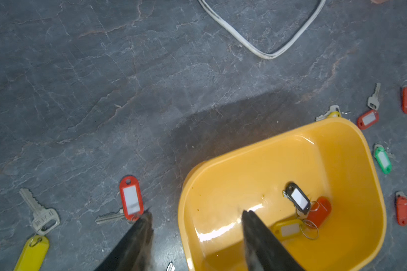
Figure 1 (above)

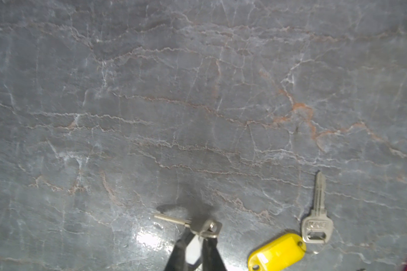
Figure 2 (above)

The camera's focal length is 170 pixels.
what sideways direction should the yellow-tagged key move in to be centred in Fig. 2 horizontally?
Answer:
Left
